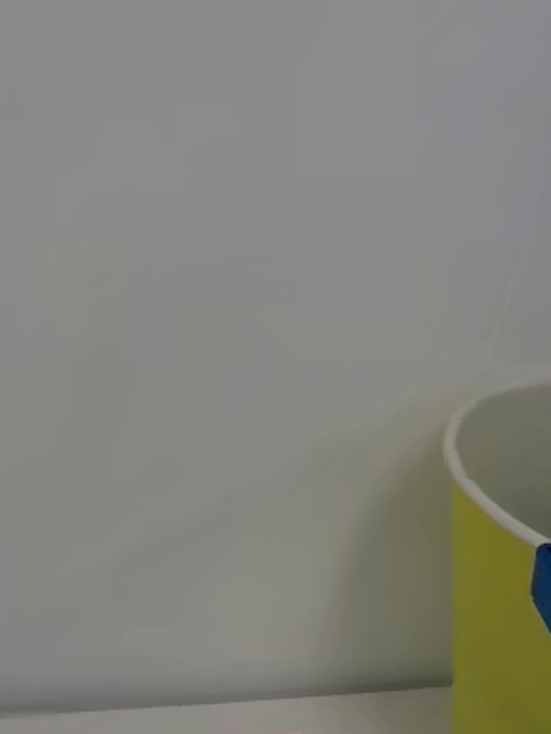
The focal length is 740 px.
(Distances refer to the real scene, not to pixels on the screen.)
The Euclidean distance from point x=281, y=15 to point x=430, y=19 measures 3 in.
The scene depth at point x=193, y=172 is 15 in.
The distance from the camera to point x=215, y=643 is 20 in.
The vector from point x=512, y=510 to point x=60, y=650 has a length of 12 in.
From the viewpoint of this photo, point x=281, y=15 is 14 in away.
Looking at point x=430, y=19 and point x=60, y=650, the one further back is point x=60, y=650.
The real-world distance between point x=400, y=154 and point x=215, y=643 is approximately 13 in.
